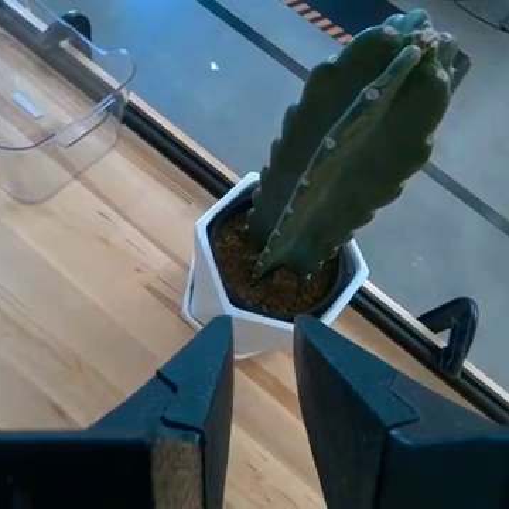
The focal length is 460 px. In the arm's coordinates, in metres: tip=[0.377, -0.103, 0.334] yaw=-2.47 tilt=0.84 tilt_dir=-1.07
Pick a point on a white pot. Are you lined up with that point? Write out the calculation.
White pot: at (262, 332)
Where the gripper would land if lowered vertically: (162, 446)
Error right in the image ≈ 0.065 m
Error up in the image ≈ 0.075 m
Image right, in the arm's axes = (cos(yaw), sin(yaw)) = (cos(-2.47), sin(-2.47)) = (-0.783, -0.622)
Image up, in the arm's axes = (-sin(yaw), cos(yaw)) = (0.622, -0.783)
Move = error right × image right + error up × image up = 0.065 × (-0.783, -0.622) + 0.075 × (0.622, -0.783) = (-0.004, -0.099) m
Goal = tip + move = (0.377, -0.103) + (-0.004, -0.099) = (0.373, -0.202) m
Length of the move = √((-0.004)² + (-0.099)²) = 0.099 m
Lined up (within 0.02 m)? 0.099 ≥ 0.02, so no
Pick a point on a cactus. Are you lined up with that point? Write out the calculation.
Cactus: at (352, 146)
Where the gripper would land if lowered vertically: (162, 446)
Error right in the image ≈ 0.059 m
Error up in the image ≈ 0.108 m
Image right, in the arm's axes = (cos(yaw), sin(yaw)) = (cos(-2.47), sin(-2.47)) = (-0.783, -0.622)
Image up, in the arm's axes = (-sin(yaw), cos(yaw)) = (0.622, -0.783)
Move = error right × image right + error up × image up = 0.059 × (-0.783, -0.622) + 0.108 × (0.622, -0.783) = (0.021, -0.121) m
Goal = tip + move = (0.377, -0.103) + (0.021, -0.121) = (0.398, -0.224) m
Length of the move = √(0.021² + (-0.121)²) = 0.123 m
Lined up (within 0.02 m)? 0.123 ≥ 0.02, so no
